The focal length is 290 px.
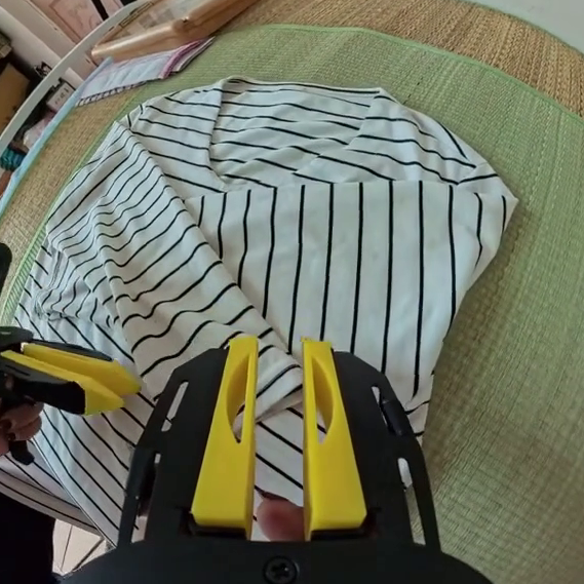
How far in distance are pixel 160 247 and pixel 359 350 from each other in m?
0.230

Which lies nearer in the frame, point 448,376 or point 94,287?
point 448,376

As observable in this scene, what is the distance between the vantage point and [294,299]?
249mm

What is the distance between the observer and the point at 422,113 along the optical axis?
0.915 ft

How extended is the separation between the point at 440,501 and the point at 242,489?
0.712 ft

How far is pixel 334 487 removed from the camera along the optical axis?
0.190 ft

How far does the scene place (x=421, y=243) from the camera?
9.28 inches

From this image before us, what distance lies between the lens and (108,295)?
11.94 inches

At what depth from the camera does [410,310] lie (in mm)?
224

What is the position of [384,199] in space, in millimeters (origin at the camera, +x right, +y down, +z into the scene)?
(83, -86, 253)

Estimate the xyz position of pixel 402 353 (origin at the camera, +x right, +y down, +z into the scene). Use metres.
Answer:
(0.088, 0.046, 0.215)

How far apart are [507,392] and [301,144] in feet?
1.035

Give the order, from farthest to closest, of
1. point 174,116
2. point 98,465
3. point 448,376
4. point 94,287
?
1. point 174,116
2. point 94,287
3. point 98,465
4. point 448,376

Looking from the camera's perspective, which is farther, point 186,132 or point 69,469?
point 186,132

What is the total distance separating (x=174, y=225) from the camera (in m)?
0.299

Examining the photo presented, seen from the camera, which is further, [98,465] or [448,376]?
[98,465]

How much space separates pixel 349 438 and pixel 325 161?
27.6 cm

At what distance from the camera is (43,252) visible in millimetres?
378

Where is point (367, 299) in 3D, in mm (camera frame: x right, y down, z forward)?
(63, 5, 236)

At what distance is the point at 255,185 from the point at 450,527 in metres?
0.375

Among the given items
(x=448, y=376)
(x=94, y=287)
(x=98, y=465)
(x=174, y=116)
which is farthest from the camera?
(x=174, y=116)

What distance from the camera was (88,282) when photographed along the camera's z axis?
31.4 cm

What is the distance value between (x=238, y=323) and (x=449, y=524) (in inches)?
10.10
